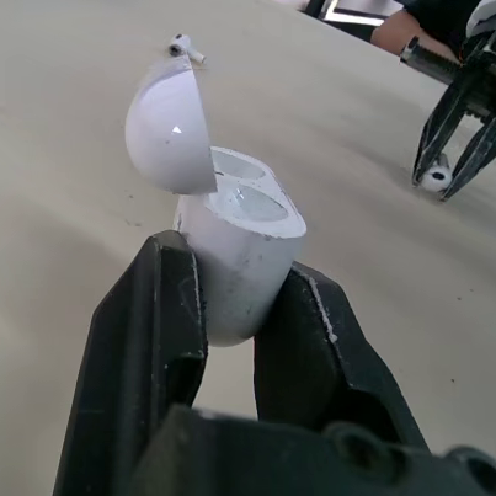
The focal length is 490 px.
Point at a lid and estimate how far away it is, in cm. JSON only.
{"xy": [168, 142], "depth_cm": 7.4}
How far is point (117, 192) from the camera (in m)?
0.191
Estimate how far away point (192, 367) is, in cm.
6.3
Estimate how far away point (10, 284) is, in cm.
14.1
